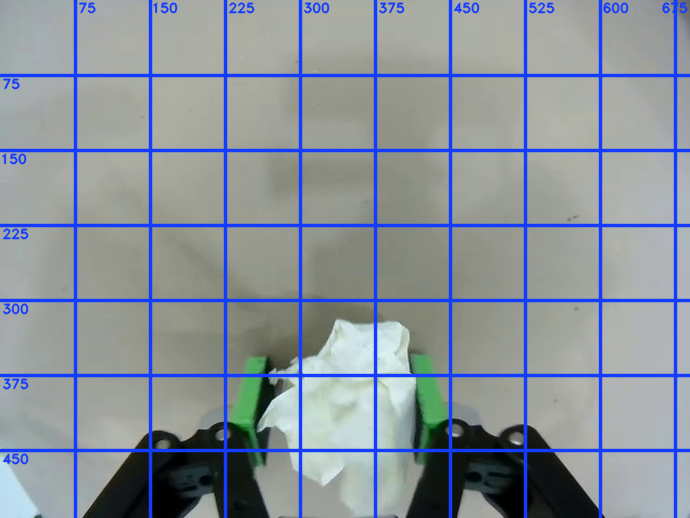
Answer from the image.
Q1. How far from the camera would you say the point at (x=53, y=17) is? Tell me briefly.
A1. The camera is 4.3in from the point at (x=53, y=17).

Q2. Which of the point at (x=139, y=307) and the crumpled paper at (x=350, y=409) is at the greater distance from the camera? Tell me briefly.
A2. I think the point at (x=139, y=307).

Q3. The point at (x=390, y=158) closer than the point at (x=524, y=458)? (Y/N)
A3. N

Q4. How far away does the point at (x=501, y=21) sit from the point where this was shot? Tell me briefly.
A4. Roughly 4.2in.

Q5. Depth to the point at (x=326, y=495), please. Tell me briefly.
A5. Looks like 6.9in.

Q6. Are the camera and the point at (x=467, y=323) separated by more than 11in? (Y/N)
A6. N

